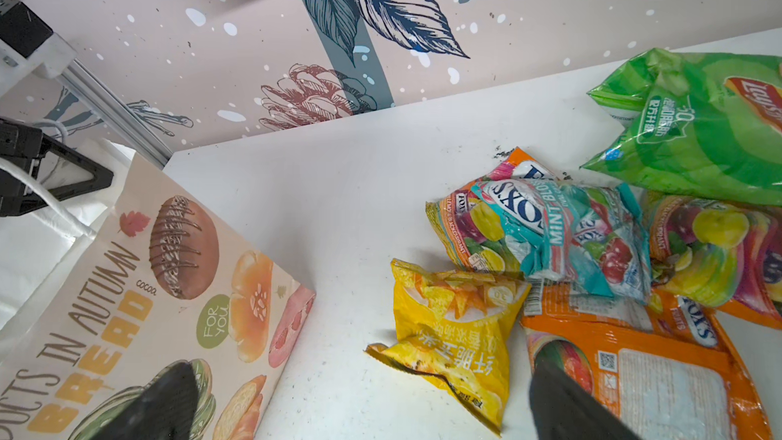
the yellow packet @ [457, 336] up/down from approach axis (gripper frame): 0.156 m down
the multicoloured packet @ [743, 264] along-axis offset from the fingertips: 0.123 m
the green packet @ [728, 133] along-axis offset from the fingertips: 0.194 m
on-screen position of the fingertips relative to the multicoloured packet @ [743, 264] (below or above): below
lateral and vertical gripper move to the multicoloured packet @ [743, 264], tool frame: 0.269 m right / 0.066 m down
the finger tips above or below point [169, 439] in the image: above
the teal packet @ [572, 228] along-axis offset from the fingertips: 0.161 m
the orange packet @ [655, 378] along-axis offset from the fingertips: 0.089 m
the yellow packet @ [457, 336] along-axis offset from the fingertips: 0.145 m
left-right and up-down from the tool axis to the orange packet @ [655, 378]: 0.206 m right / 0.132 m down
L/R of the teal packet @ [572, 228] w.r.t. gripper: right
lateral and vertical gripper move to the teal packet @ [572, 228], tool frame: 0.167 m right / 0.062 m down
